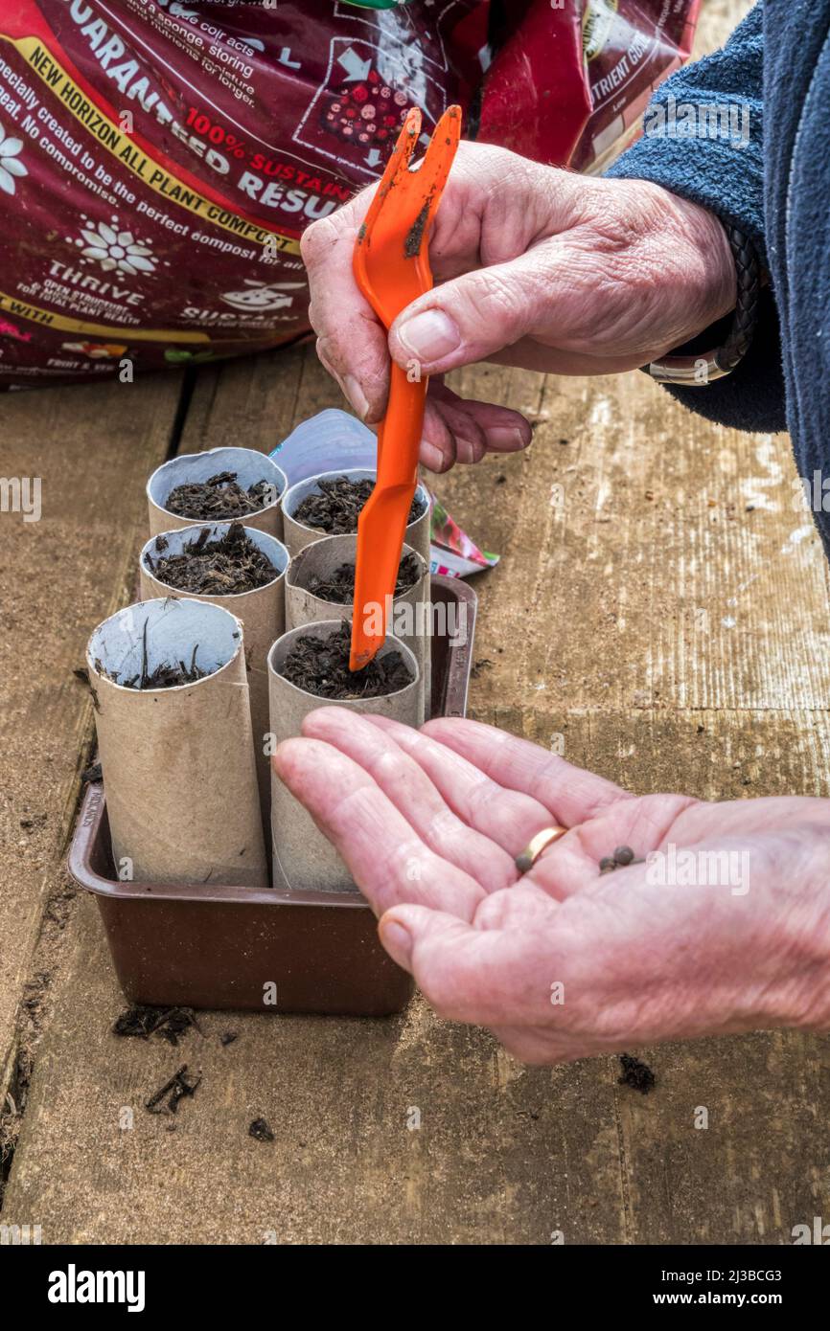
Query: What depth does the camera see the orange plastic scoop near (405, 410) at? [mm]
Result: Roughly 570 millimeters
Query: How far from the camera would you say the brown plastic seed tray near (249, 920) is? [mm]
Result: Roughly 574 millimeters
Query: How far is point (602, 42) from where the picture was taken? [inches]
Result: Roughly 30.0 inches
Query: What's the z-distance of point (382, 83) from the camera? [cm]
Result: Roughly 73.4 centimeters
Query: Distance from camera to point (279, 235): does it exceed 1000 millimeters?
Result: No
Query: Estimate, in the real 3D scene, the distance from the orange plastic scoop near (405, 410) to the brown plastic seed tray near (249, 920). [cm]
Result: Roughly 15.4 centimeters
